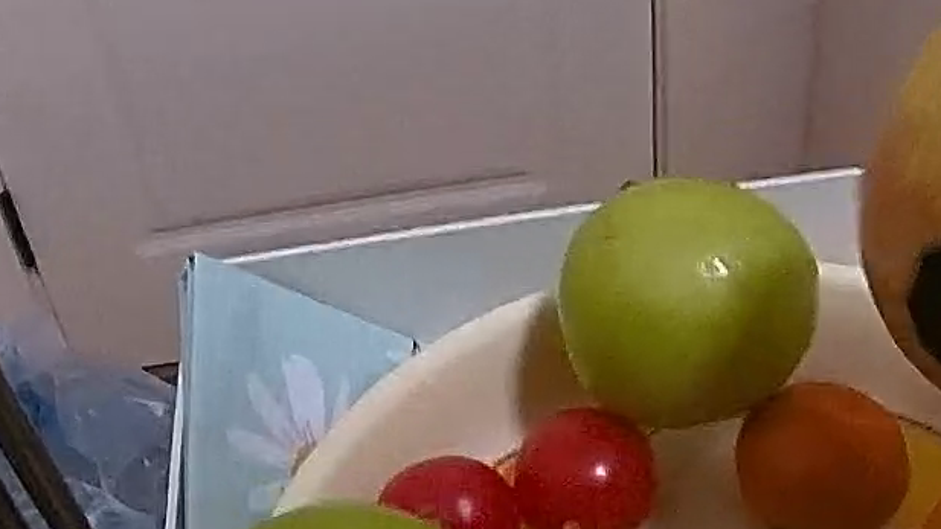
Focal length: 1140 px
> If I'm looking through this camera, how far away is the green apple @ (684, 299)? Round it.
Roughly 9 inches from the viewpoint.
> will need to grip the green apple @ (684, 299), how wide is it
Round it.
It's about 2 inches across.
